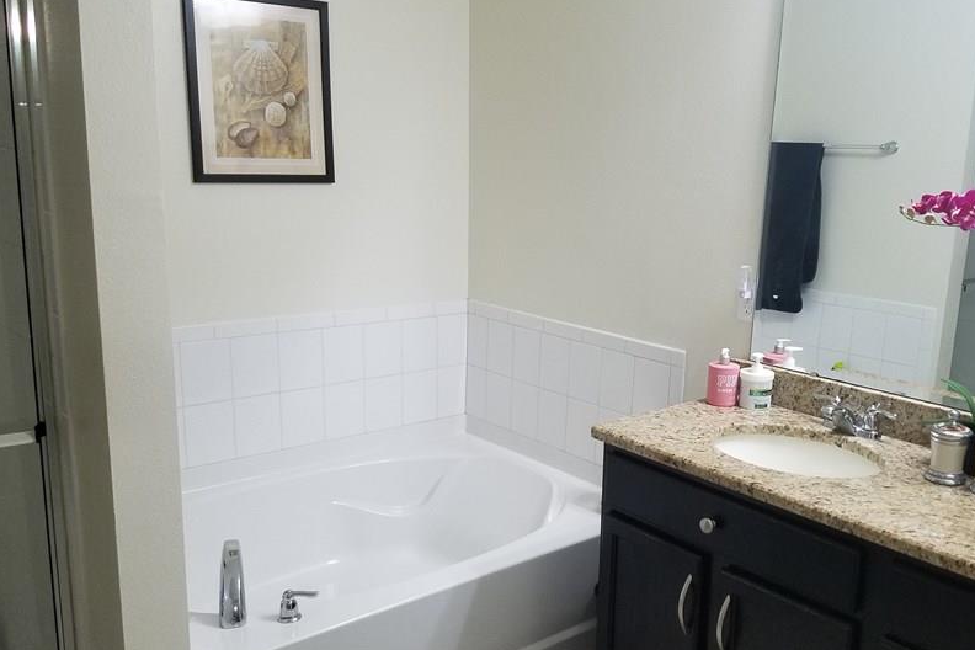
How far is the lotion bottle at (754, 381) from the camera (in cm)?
257.2
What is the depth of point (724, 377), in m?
2.55
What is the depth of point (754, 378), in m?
2.53
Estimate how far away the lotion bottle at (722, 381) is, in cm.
258.9
